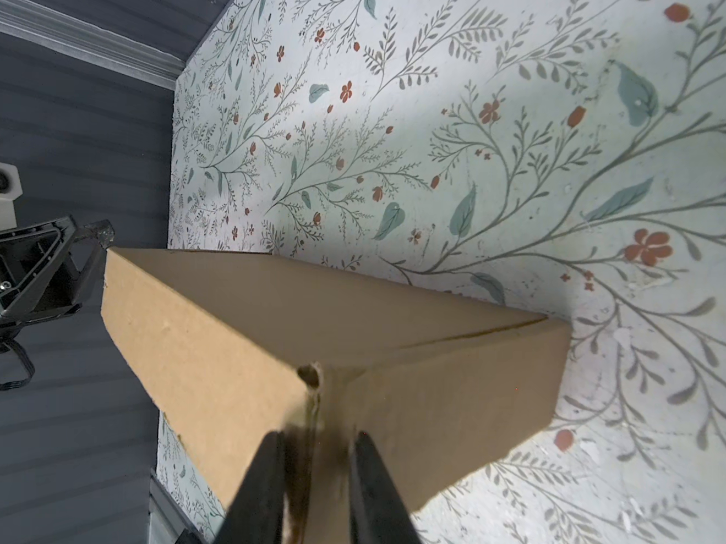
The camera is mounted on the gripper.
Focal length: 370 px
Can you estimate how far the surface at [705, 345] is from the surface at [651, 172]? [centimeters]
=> From the surface at [651, 172] to the surface at [705, 345] it is 7.0 cm.
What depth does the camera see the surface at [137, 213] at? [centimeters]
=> From the lens, the surface at [137, 213] is about 66.6 cm away.
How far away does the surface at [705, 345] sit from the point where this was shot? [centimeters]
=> The distance from the camera to the surface at [705, 345] is 16.9 cm.
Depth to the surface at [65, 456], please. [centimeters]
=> The surface at [65, 456] lies at roughly 58.3 cm from the camera.
